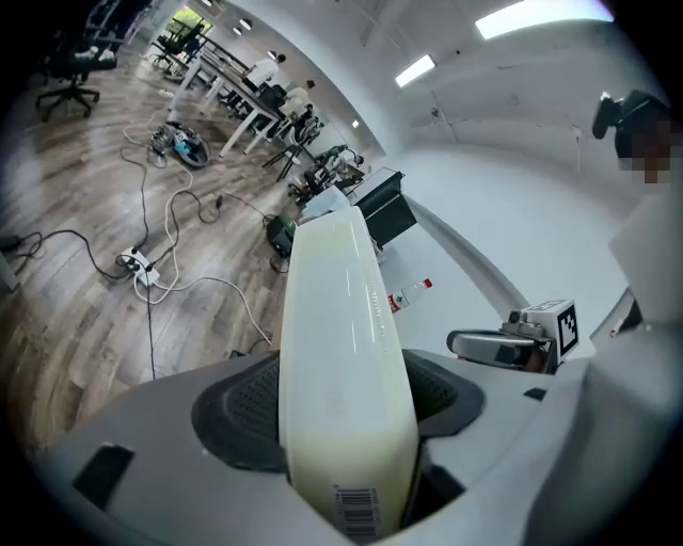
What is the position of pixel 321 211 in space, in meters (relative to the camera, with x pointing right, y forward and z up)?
(-0.191, 1.495, 0.582)

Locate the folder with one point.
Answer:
(343, 342)

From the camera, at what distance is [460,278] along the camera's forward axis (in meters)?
1.189

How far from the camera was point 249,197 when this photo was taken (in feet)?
5.018

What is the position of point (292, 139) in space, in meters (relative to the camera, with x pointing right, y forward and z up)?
(-0.771, 2.077, 2.112)

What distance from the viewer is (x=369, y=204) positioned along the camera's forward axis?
1.192 metres

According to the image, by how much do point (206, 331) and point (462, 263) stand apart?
190.5 cm

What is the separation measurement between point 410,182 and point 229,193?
8.471 feet

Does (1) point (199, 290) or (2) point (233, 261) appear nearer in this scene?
(1) point (199, 290)

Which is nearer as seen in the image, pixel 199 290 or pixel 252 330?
pixel 199 290

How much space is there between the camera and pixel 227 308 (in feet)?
2.718

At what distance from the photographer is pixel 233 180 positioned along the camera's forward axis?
4.658 ft

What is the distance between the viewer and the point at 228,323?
78.6cm

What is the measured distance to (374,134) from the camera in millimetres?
3298

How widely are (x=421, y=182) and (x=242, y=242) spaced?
2530mm

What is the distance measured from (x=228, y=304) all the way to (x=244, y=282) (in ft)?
0.705

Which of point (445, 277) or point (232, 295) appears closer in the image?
point (232, 295)

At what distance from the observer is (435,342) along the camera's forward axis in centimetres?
104.5
